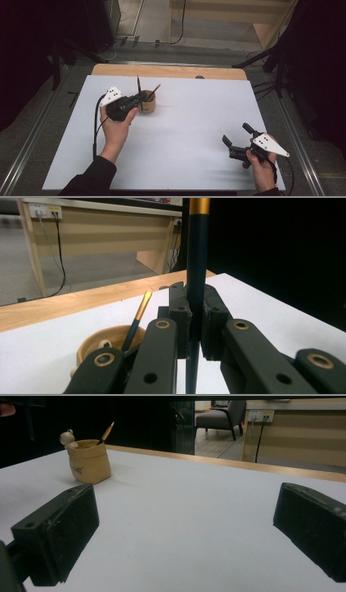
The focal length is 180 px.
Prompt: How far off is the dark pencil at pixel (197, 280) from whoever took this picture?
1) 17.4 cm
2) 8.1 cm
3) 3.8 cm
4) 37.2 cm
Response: 2

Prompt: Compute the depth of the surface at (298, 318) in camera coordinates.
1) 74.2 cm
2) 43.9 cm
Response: 2

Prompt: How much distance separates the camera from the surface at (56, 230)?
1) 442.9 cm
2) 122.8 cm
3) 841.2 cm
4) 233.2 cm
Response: 2

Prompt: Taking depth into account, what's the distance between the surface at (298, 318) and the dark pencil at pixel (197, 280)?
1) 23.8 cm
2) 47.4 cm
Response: 2

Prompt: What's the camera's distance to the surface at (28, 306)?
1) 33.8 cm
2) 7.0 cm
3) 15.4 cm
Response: 1

